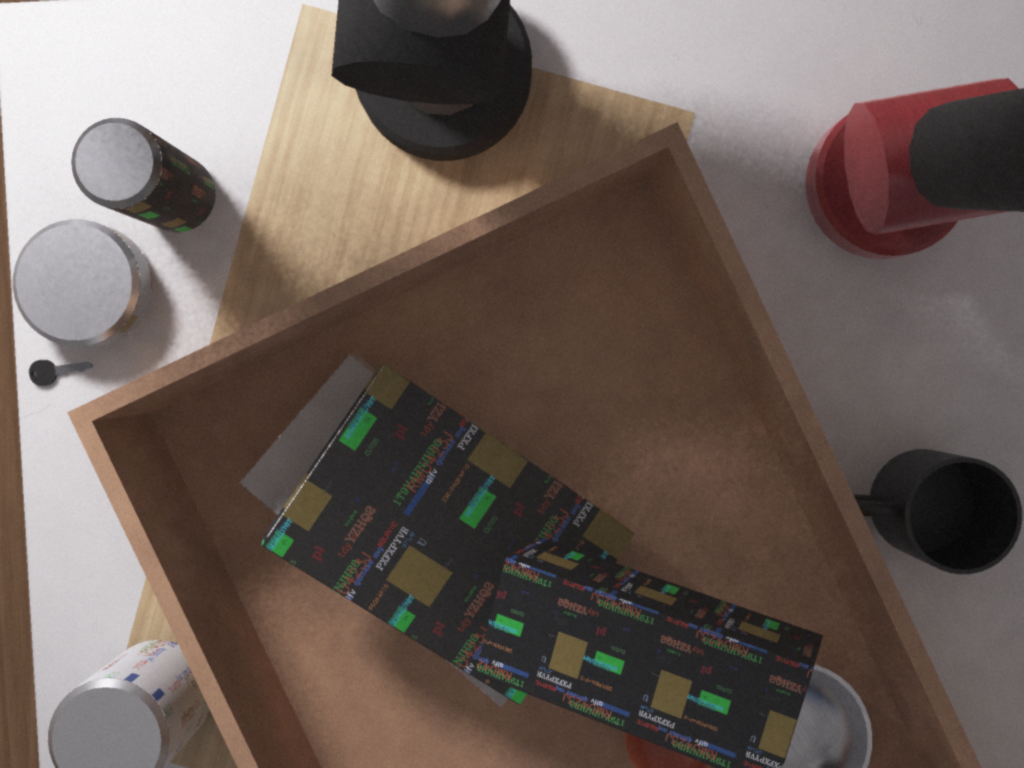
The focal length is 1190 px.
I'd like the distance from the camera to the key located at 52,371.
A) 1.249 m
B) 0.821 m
B
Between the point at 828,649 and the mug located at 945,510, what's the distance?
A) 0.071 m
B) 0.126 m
B
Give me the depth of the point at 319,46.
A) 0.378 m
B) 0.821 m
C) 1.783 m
B
